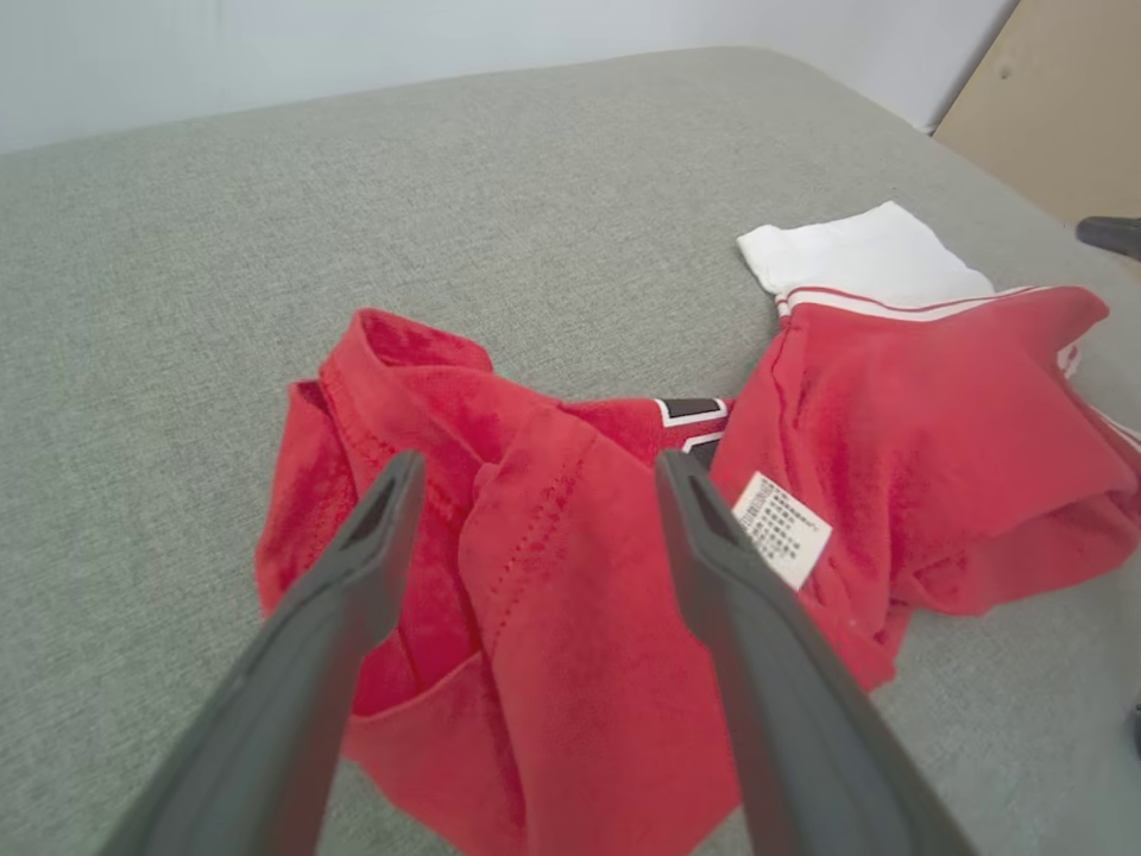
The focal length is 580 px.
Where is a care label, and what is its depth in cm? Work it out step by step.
Position in the image: (783, 527)
Edges: (740, 500), (816, 560)
Span in the image = √((816 − 740)² + (560 − 500)²) = 97 px
Actual span ≈ 2.6 cm
Depth = focal length × actual span / span in the image = 580 × 2.6 / 97 = 15.5 cm
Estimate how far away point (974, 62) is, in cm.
101.1
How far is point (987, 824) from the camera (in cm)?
16.4
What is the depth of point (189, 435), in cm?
17.7
